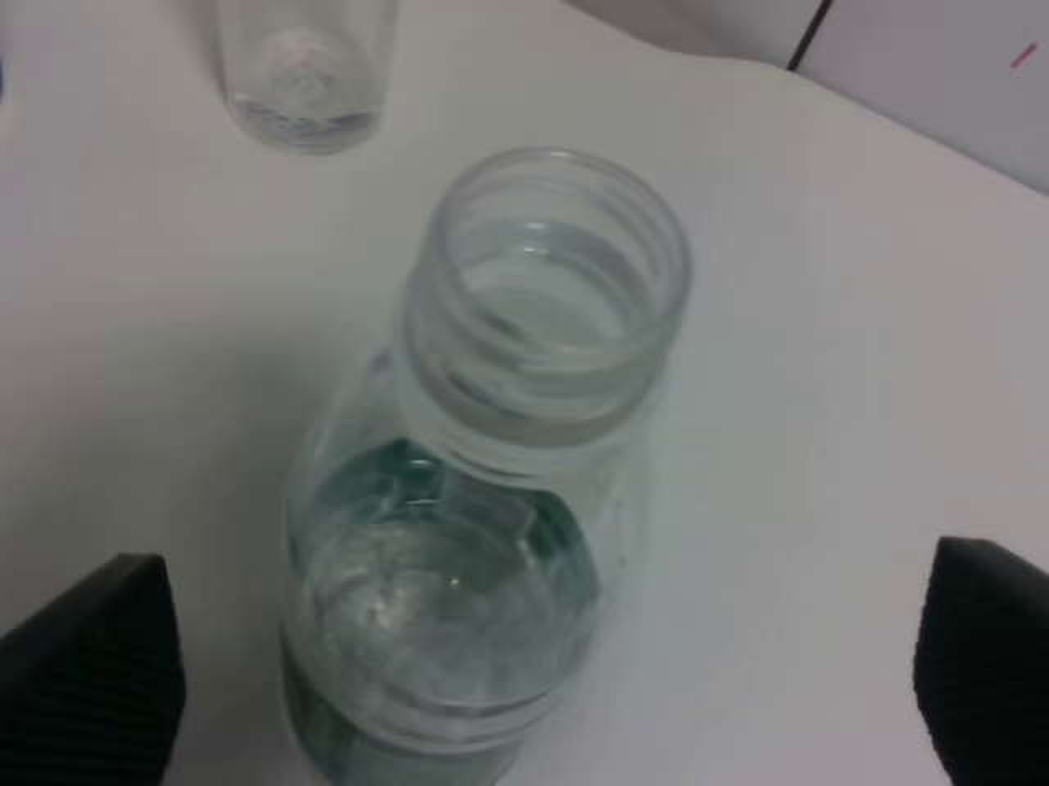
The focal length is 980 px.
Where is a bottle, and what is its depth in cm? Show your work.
Location: (304, 61)
Edges: (225, 76), (385, 76)
Size in pixels = 385 - 225 = 160 px
True size ≈ 5.1 cm
Distance from the camera = focal length * true size / size in pixels = 980 * 5.1 / 160 = 31.2 cm
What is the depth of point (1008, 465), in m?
0.32
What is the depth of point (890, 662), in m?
0.27
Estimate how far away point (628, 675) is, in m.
0.25
